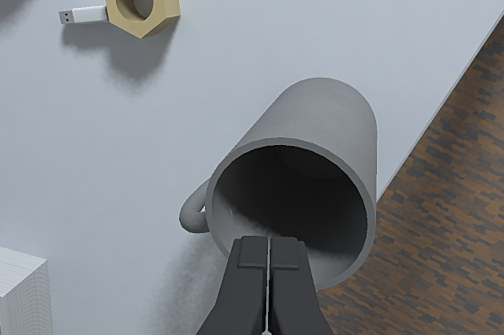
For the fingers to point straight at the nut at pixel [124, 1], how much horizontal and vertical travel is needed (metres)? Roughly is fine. left by 0.09 meters, up by 0.08 meters
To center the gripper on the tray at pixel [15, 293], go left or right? left
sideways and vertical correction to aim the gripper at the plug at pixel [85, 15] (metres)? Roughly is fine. left by 0.12 meters, up by 0.07 meters
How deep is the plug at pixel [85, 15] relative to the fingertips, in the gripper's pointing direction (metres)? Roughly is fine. 0.16 meters
